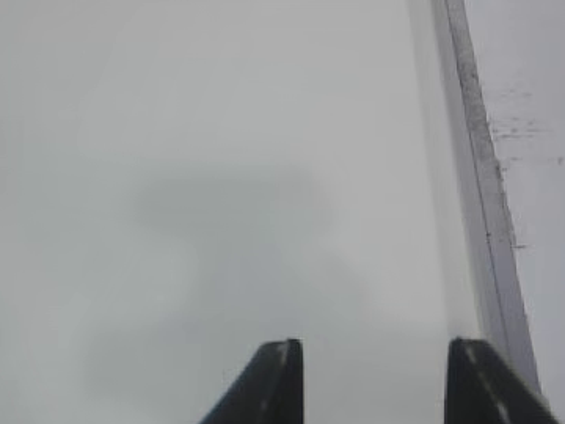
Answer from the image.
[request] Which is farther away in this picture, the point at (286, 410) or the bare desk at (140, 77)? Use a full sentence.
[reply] Of the point at (286, 410) and the bare desk at (140, 77), the one sitting further away is the bare desk at (140, 77).
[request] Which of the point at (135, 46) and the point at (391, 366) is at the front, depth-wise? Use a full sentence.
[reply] Of the two, the point at (135, 46) and the point at (391, 366), the one nearest the camera is the point at (391, 366).
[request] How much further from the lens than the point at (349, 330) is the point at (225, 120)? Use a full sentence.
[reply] The distance from the camera to the point at (225, 120) exceeds that to the point at (349, 330) by 9.3 cm.
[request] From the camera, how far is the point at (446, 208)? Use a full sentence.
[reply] The camera sees the point at (446, 208) at a depth of 36.9 cm.
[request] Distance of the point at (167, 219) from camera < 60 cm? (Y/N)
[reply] Y
